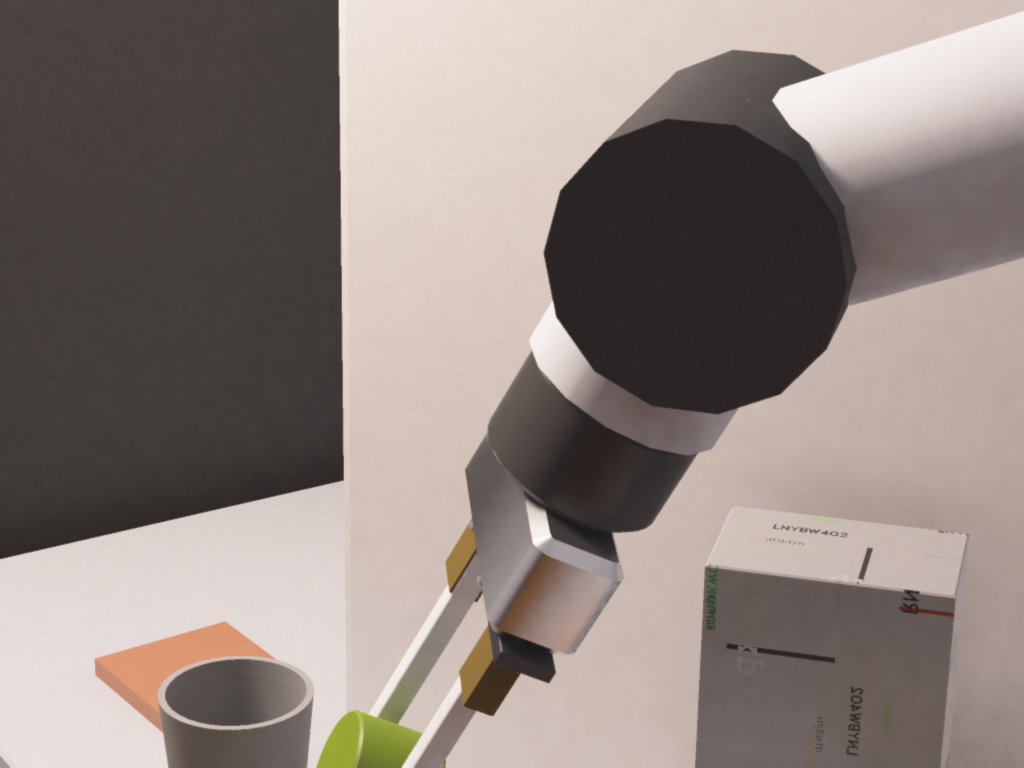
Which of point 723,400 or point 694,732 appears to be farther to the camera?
point 694,732

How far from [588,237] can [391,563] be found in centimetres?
37.9

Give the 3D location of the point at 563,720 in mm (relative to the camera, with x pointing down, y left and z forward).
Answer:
(157, -24, 1080)

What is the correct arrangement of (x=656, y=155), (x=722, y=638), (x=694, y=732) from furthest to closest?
(x=694, y=732)
(x=722, y=638)
(x=656, y=155)

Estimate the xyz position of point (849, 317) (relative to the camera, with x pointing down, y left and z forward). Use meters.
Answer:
(-0.028, -0.141, 0.965)

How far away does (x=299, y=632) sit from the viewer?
125.2 centimetres

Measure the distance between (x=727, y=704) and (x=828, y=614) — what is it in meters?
0.060

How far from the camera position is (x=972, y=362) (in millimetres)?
952

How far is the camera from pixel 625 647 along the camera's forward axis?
1055 mm

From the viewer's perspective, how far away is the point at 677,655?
104.7 cm

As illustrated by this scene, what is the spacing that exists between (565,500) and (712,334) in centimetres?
9.0

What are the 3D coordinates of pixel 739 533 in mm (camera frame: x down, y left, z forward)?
(61, -94, 951)

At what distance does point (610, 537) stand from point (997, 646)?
26.1 centimetres

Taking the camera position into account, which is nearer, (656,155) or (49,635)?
(656,155)

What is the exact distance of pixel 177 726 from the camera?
37.29 inches

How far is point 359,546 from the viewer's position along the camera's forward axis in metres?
1.089

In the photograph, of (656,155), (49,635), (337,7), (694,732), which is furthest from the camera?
(337,7)

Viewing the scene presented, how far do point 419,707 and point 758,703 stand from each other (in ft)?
0.735

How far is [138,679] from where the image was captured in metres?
1.178

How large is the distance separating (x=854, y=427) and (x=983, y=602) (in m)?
0.093

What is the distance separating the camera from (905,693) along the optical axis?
0.918m

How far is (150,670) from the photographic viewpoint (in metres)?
1.188
